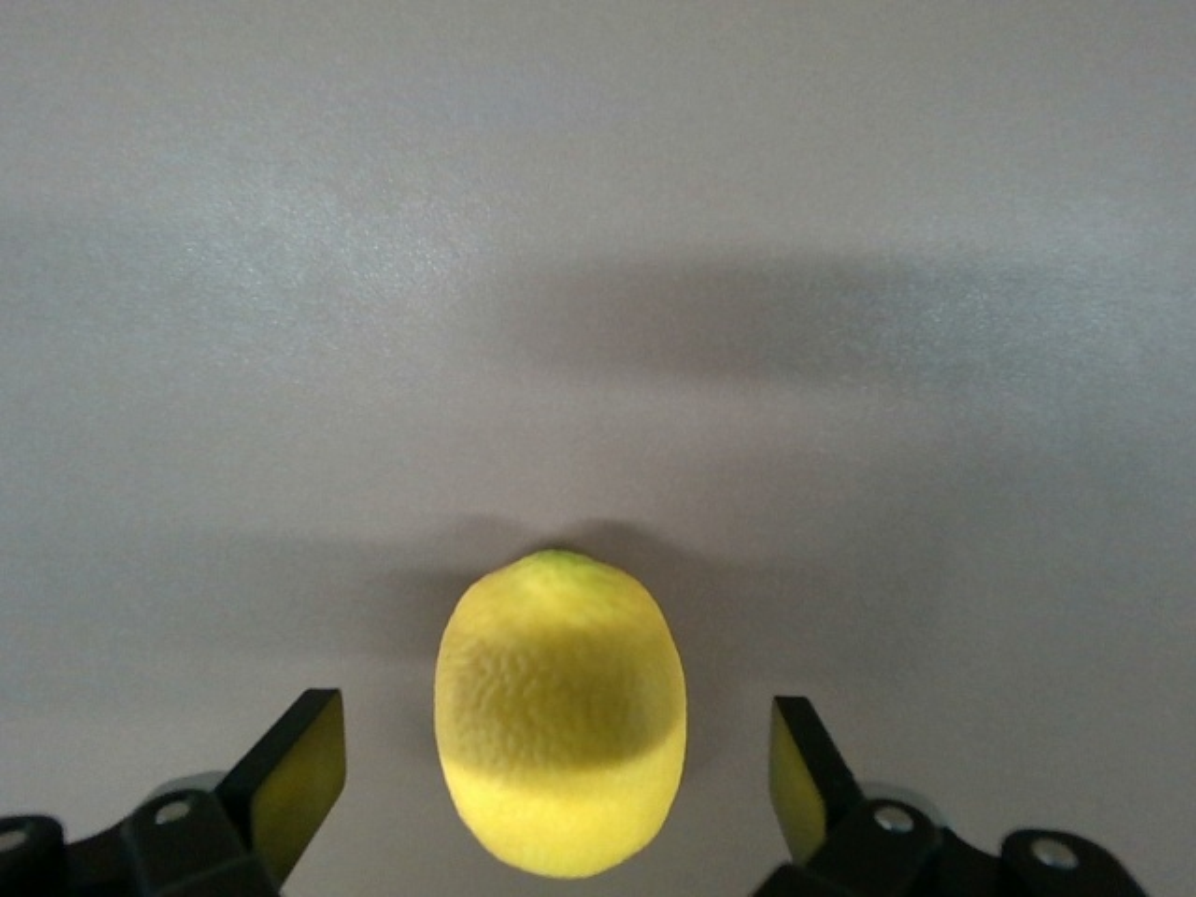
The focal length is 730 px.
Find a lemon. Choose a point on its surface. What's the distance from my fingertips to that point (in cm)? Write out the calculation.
Where the fingertips would meet: pixel (558, 730), depth ≈ 16.4 cm
Lemon: pixel (561, 712), depth ≈ 15.7 cm
Forward = object depth − fingertip depth = 15.7 − 16.4 = -0.7 cm
Right of the fingertips ≈ 0.1 cm
Down from the fingertips ≈ -0.6 cm
Distance = √(forward² + right² + down²) = √((-0.7)² + 0.1² + (-0.6)²) = 0.9 cm
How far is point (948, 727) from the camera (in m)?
0.223
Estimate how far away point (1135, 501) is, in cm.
20.8
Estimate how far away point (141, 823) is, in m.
0.101
